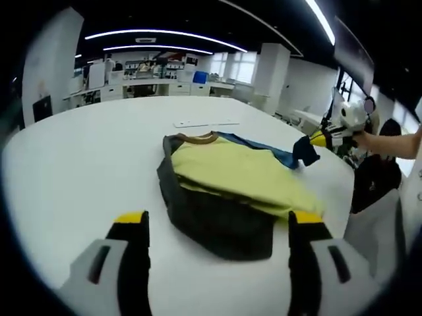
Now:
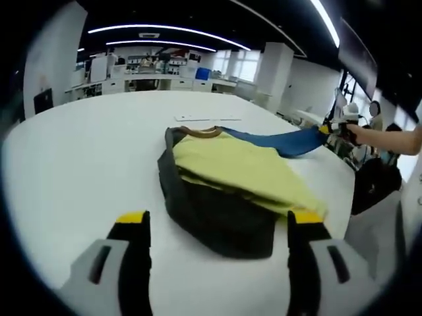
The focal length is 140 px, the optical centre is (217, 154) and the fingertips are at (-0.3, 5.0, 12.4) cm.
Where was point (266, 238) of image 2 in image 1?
[265, 240]
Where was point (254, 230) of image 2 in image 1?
[253, 233]
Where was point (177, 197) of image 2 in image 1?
[178, 204]
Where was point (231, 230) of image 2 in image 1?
[231, 234]
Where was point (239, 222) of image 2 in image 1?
[237, 226]
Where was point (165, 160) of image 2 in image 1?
[164, 168]
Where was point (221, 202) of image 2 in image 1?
[220, 207]
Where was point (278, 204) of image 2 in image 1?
[276, 207]
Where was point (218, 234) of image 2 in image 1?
[218, 238]
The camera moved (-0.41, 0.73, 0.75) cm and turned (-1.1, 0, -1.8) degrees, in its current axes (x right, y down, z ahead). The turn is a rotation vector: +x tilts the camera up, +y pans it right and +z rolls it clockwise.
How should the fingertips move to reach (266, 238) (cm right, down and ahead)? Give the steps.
Match in image 1: (265, 240)
Lens distortion: too large to triangulate
Estimated depth ≈ 16.6 cm
Right of the camera ≈ 7.1 cm
Down from the camera ≈ 12.1 cm
From the fingertips = (right, down, depth) - fingertips = (7.1, 12.1, 16.6) - (-0.3, 5.0, 12.4) = (7.4, 7.1, 4.2) cm
Would the fingertips close on that exact spot? no
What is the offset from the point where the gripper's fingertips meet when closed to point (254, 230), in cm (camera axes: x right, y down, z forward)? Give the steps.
Match in image 1: (253, 233)
Lens distortion: too large to triangulate
Estimated depth ≈ 17.0 cm
Right of the camera ≈ 5.2 cm
Down from the camera ≈ 10.6 cm
From the fingertips = (right, down, depth) - fingertips = (5.2, 10.6, 17.0) - (-0.3, 5.0, 12.4) = (5.5, 5.6, 4.6) cm
Would the fingertips close on that exact spot? no
